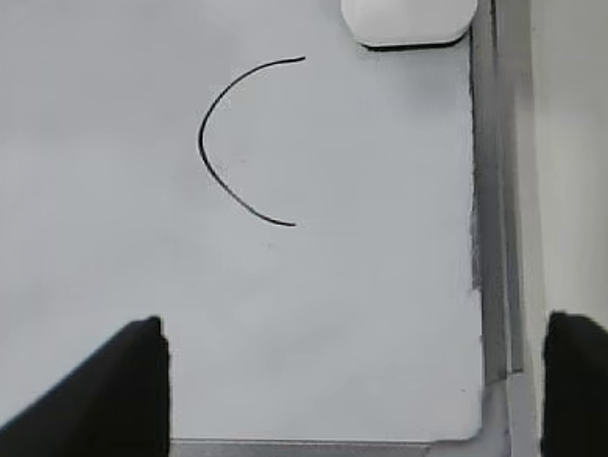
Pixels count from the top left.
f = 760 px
- depth from camera for point (378, 166)
Report lengths in centimeters. A rough figure will do.
- ~35 cm
- Depth check: which is nearer the camera, point (113, 36) or point (583, 439)?
- Point (583, 439)
- Need depth of point (466, 66) from the camera. Report lengths in centimeters. A rough figure will do.
- ~35 cm
- Can you tell how far point (258, 64) is from the camera (centimeters)? A rough figure will do.
- ~37 cm
- Check whether the distance from the camera to point (304, 353) is below 40 cm. (yes/no)
- Yes
- Quick one: depth of point (276, 21) (centimeters)? A rough figure will do.
- ~37 cm
- Work out how far point (378, 166) is from point (466, 66). Report lengths in centimeters. A rough figure will do.
- ~6 cm
